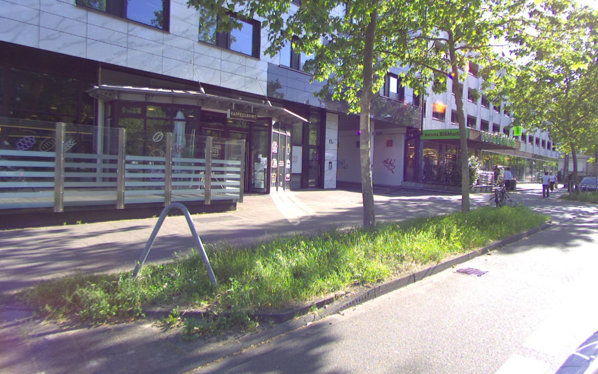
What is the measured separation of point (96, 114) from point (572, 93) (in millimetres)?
25353

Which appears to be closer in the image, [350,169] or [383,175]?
[383,175]

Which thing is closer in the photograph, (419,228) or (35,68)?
(419,228)

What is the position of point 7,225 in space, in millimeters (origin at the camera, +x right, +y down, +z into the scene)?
(-5741, 732, 7122)

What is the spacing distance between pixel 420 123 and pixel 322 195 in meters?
13.2

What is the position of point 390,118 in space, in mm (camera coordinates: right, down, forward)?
(5752, -4147, 23193)

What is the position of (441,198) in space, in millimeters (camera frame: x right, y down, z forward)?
(6793, 495, 17833)

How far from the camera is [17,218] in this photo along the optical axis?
7.24m

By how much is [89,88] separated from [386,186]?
753 inches

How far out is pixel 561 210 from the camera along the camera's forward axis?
15.0 meters

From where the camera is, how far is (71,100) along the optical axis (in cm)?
1268

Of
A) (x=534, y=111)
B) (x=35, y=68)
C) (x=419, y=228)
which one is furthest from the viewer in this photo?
(x=534, y=111)

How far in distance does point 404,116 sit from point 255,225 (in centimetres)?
1863

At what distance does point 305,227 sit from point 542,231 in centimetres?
642

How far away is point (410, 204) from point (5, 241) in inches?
486

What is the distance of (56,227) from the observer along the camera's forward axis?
24.0ft

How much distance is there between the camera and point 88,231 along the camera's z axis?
706 cm

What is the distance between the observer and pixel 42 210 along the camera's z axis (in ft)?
24.6

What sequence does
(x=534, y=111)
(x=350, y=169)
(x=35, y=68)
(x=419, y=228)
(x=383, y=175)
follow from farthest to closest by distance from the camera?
(x=350, y=169)
(x=383, y=175)
(x=534, y=111)
(x=35, y=68)
(x=419, y=228)

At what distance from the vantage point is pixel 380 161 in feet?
93.0

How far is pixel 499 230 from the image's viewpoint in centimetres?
840

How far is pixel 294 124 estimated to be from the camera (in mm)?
20345

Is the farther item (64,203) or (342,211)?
(342,211)
